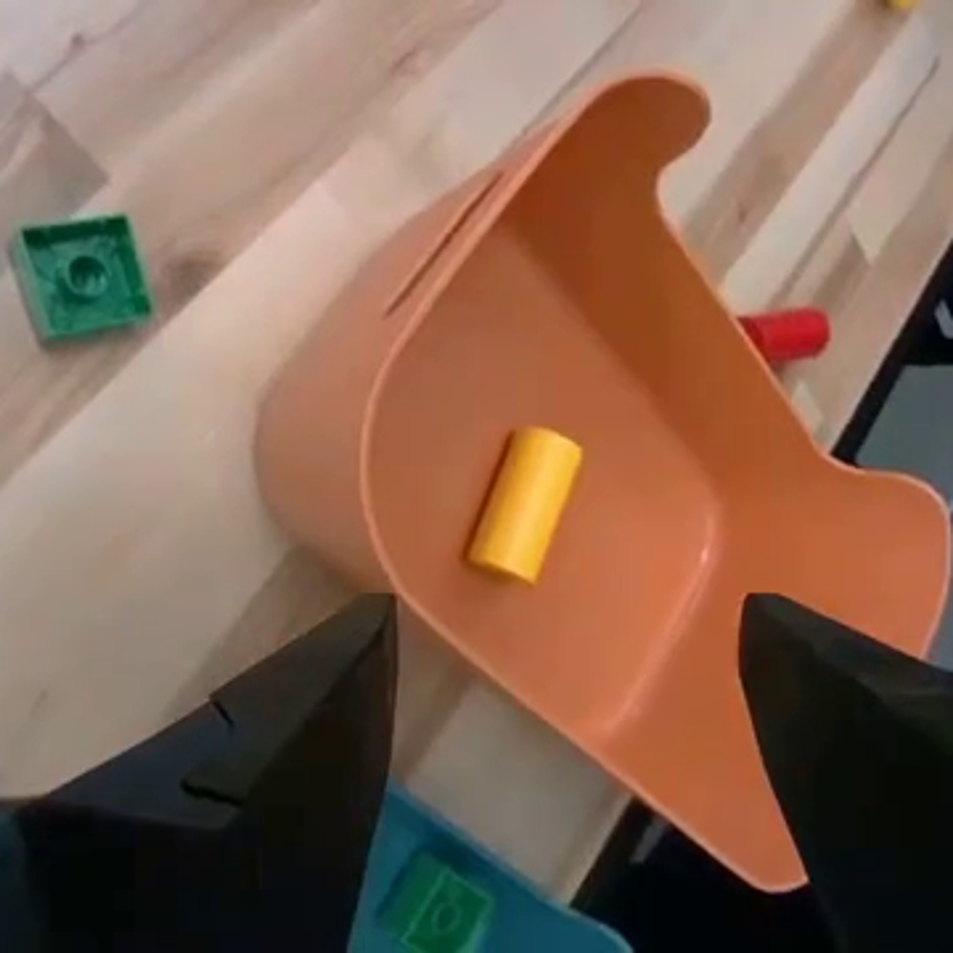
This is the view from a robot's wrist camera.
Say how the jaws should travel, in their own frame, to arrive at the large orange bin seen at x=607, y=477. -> right by 4.9 centimeters, down by 8.2 centimeters and forward by 29.1 centimeters
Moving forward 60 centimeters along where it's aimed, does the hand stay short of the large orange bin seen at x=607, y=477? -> no
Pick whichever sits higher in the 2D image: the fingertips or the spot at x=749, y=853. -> the fingertips
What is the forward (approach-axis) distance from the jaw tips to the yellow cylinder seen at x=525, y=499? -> 23.0 centimeters
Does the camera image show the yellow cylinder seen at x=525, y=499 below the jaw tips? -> no
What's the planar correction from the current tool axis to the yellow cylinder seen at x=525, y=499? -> right by 0.7 centimeters and down by 6.9 centimeters
